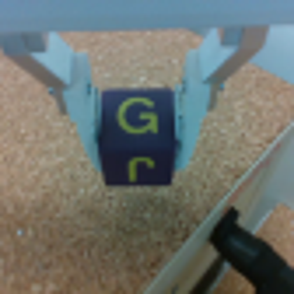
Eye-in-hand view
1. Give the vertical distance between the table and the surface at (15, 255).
Relative to the table, the height of the surface at (15, 255) is 0.0 cm.
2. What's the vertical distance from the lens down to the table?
The camera is 21.2 cm above the table.
